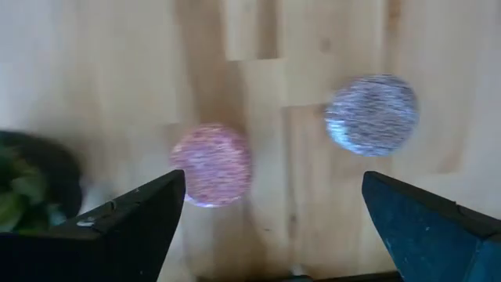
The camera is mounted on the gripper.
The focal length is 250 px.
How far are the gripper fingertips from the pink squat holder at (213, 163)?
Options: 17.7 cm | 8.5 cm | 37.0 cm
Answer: 8.5 cm
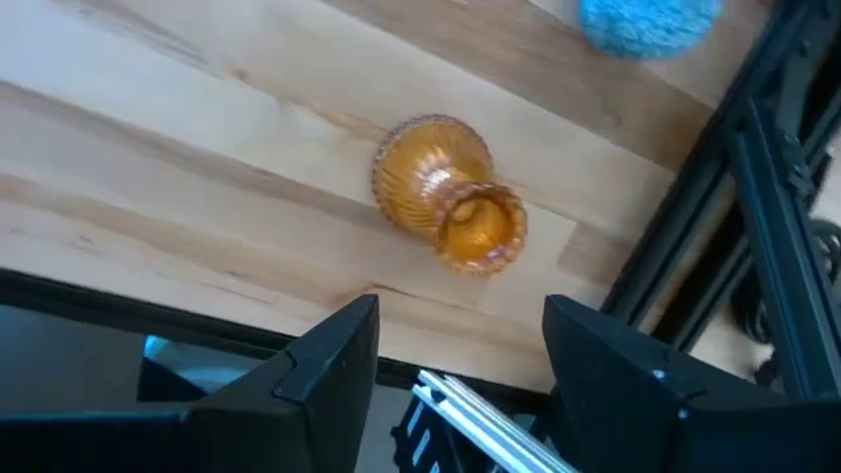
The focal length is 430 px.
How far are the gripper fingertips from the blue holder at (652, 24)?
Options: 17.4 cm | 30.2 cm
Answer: 17.4 cm
